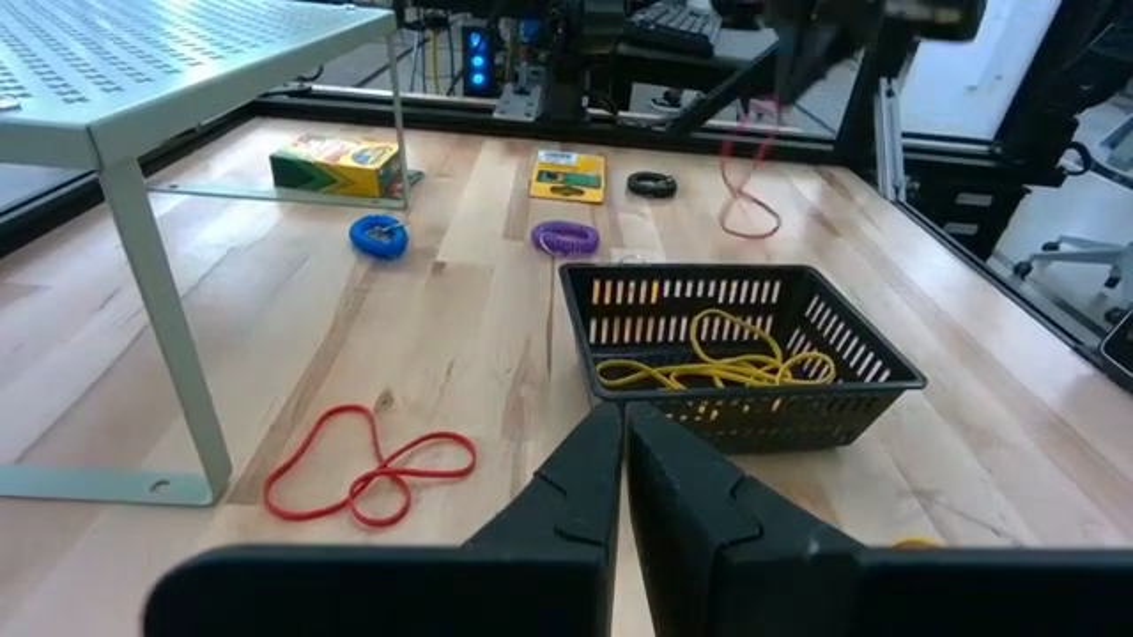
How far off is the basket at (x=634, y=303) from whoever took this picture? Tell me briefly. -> Somewhere near 336 millimetres.
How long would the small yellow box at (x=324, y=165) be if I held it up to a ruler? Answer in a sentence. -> I'd say 109 millimetres.
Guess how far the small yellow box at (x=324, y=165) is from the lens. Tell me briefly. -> 504 millimetres.
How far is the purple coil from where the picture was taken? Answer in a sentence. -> It's 464 millimetres away.
